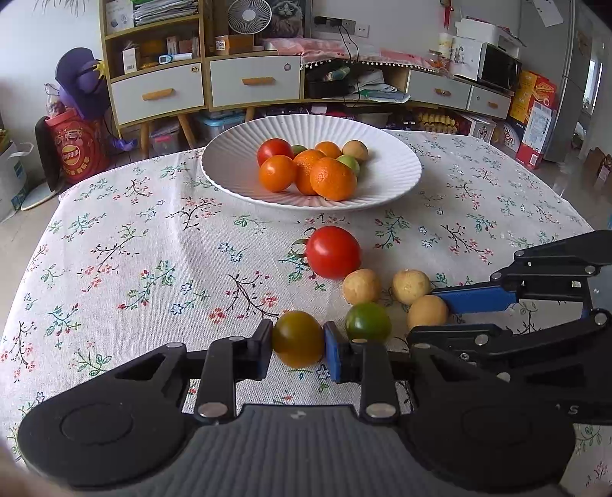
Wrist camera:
The camera is separated from the spot at (209, 341) by 0.158 meters.
Comparing the olive-yellow round tomato seen at (297, 337) and the spot at (234, 90), the more distant object is the spot at (234, 90).
When the spot at (119, 228) and the spot at (368, 290) are compared by camera distance, the farther is the spot at (119, 228).
The estimated depth of the spot at (163, 150) from the camera is 1.030 meters.
The spot at (430, 385) is at a depth of 0.066 meters.
The spot at (160, 410) sits 0.055 meters from the camera.
The spot at (119, 228) lies at a distance from the olive-yellow round tomato seen at (297, 337) of about 0.201 meters.
